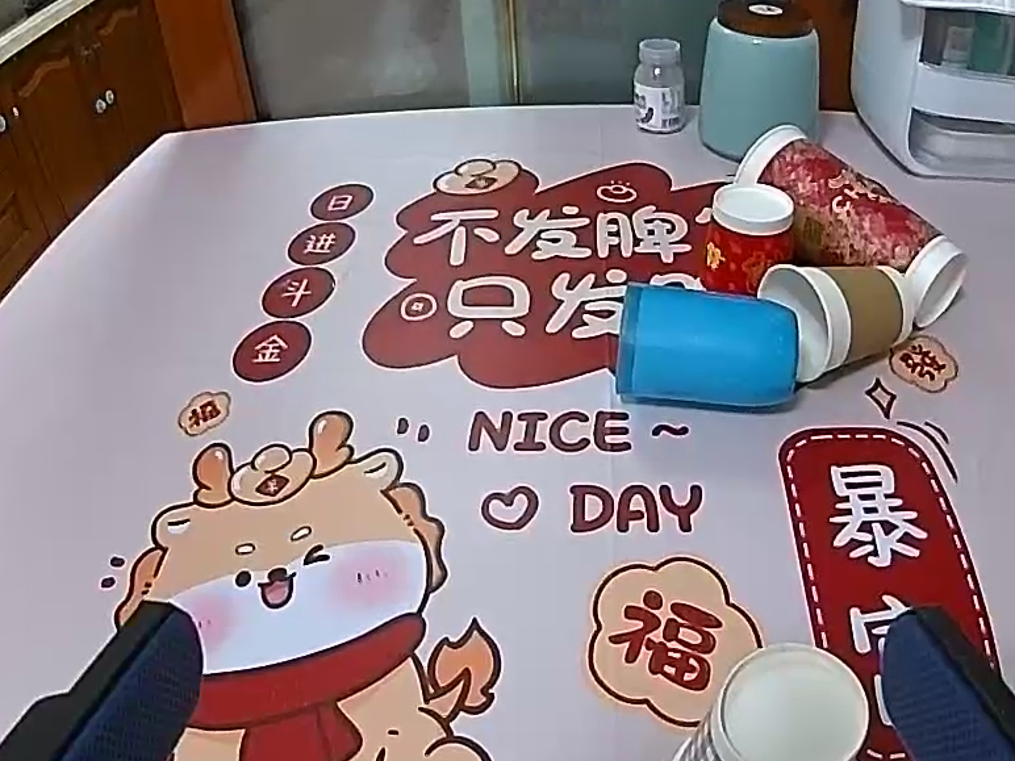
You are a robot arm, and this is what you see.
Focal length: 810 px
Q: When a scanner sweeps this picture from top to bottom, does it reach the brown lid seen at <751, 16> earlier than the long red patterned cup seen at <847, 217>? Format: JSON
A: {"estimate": "yes"}
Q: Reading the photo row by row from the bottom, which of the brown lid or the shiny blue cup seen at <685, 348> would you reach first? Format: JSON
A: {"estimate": "the shiny blue cup"}
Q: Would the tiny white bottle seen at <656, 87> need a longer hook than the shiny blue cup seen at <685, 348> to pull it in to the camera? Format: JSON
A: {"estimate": "yes"}
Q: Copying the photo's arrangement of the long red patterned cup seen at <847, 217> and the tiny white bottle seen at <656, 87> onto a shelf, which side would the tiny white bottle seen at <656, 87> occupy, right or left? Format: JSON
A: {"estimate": "left"}
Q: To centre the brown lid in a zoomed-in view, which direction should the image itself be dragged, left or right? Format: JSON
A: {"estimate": "left"}
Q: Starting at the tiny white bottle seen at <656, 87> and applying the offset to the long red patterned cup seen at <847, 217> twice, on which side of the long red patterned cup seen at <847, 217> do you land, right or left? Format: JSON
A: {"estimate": "right"}
